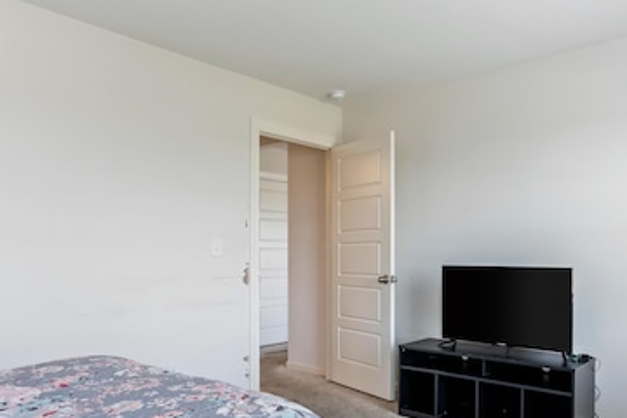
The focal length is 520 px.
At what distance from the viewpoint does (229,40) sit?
3336mm

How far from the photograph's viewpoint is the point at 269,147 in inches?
253

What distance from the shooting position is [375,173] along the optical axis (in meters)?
4.00

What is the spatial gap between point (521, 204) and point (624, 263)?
76cm

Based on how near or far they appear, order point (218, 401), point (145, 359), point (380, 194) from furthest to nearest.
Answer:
1. point (380, 194)
2. point (145, 359)
3. point (218, 401)

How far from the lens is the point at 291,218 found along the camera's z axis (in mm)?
5218

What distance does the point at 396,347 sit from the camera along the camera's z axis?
3885 mm

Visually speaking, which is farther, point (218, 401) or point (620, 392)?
point (620, 392)

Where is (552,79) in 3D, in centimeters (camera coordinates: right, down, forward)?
(156, -84, 326)

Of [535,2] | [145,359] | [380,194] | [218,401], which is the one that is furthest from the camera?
[380,194]

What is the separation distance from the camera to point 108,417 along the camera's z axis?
1.48 m

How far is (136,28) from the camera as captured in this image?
10.6 feet

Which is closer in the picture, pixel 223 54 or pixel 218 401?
pixel 218 401

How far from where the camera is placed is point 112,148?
3.26 meters

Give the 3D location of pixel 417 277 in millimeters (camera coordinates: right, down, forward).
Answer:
(814, 539, 3932)

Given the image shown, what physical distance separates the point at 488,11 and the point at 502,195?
1.24 meters

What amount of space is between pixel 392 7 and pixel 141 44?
158 centimetres

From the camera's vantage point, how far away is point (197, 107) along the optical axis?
368 cm

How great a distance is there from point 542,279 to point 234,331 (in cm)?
211

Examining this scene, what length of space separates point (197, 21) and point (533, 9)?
1.84 meters

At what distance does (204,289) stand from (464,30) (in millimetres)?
2318

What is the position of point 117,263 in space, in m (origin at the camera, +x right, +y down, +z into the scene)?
(-1.12, 0.33, 3.21)
